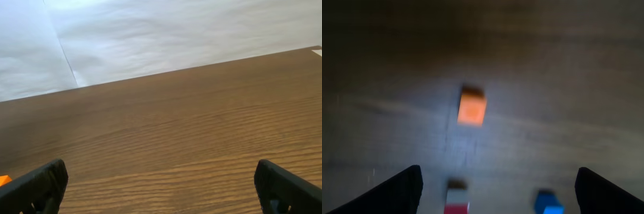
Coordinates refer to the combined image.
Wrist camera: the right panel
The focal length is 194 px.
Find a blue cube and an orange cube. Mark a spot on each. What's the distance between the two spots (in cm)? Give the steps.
Blue cube: at (550, 203), depth ≈ 24.3 cm
Orange cube: at (472, 108), depth ≈ 19.1 cm
Offset in the image plane ≈ 15.2 cm
Depth offset = 24.3 - 19.1 = 5.2 cm
Distance = sqrt(offset in the image plane^2 + depth offset^2) = sqrt(15.2^2 + 5.2^2) = 16.1 cm
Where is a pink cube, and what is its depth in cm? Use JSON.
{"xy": [457, 201], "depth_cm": 21.7}
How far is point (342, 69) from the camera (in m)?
0.187
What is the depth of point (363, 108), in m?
0.199
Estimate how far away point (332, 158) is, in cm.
20.4
